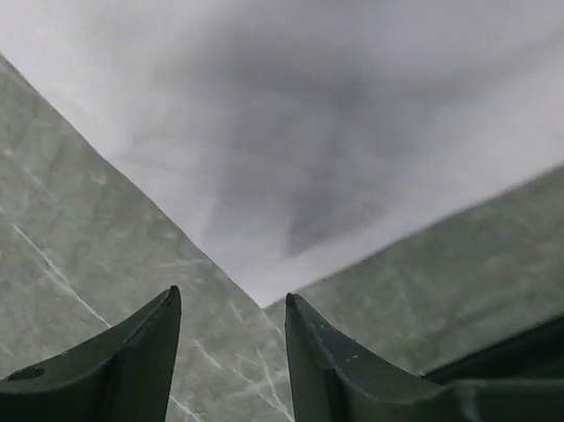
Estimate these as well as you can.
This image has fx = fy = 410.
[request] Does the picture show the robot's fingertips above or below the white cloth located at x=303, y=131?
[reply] below
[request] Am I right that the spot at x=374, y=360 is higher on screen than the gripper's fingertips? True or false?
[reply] false
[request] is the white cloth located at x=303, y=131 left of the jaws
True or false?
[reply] false
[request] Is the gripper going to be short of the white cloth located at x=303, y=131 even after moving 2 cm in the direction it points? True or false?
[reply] true
